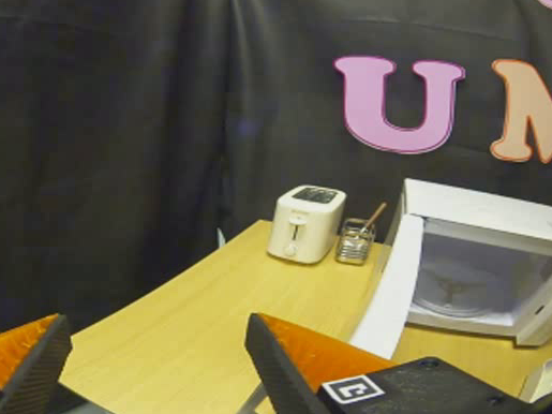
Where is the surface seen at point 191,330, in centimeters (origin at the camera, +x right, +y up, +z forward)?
(-10.8, -20.0, 44.4)

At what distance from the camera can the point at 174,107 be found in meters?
0.754

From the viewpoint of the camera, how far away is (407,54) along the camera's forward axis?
0.694 meters

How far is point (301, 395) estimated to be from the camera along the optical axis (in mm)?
86

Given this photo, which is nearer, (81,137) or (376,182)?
(81,137)

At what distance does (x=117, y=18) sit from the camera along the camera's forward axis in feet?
1.780

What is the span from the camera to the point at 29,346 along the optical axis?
0.086 meters

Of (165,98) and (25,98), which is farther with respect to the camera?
(165,98)

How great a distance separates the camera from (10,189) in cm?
42.6

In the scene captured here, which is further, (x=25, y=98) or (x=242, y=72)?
(x=242, y=72)

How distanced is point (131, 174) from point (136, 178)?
0.063 feet

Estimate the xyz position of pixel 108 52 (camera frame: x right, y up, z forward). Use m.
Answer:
(-0.306, 0.351, 0.547)

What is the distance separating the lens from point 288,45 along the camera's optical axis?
0.797 metres

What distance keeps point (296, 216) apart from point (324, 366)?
22.38 inches

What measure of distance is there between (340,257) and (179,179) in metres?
0.445

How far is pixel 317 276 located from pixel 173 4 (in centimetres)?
76.3

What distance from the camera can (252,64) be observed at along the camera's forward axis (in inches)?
33.20

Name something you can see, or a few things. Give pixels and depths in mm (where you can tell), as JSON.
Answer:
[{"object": "small glass holder", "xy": [356, 238]}, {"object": "microwave oven", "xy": [504, 256]}, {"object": "glass turntable", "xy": [454, 283]}, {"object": "white toaster", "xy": [306, 222], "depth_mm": 671}]
